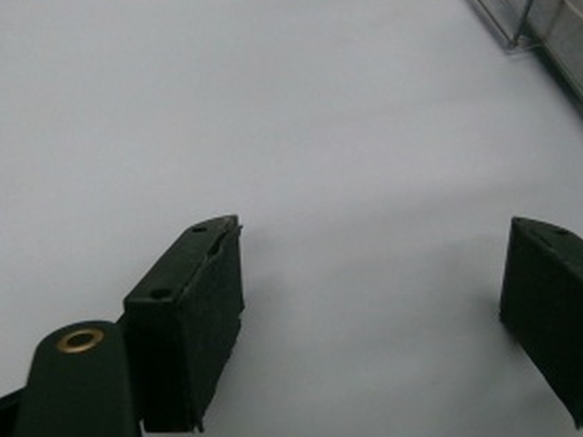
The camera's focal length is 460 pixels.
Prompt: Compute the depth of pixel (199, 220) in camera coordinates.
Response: Around 5.0in.

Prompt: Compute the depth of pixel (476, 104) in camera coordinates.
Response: Around 5.5in.

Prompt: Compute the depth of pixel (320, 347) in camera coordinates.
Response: Around 4.2in.

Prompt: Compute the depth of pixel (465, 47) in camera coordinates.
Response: Around 6.0in.

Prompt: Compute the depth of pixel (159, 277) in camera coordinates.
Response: Around 3.0in.

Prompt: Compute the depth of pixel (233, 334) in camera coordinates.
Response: Around 3.7in.

